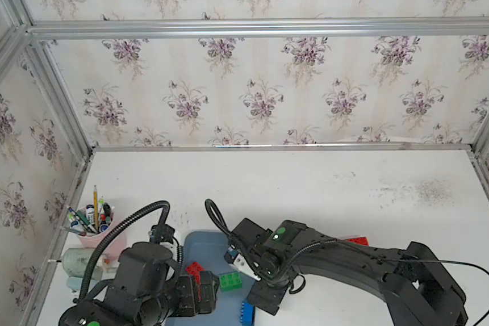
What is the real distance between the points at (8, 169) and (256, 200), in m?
0.583
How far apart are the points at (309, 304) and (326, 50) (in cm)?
63.0
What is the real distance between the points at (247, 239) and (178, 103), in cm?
58.2
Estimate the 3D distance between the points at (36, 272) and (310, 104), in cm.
84.0
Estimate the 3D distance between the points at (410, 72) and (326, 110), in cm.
24.7
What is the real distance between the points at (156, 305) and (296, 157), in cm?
74.4
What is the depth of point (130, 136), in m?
1.242
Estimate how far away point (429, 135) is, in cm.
127.6
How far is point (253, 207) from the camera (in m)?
1.097
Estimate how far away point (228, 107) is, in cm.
118.0
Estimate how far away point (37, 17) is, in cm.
95.6
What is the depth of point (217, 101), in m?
1.163
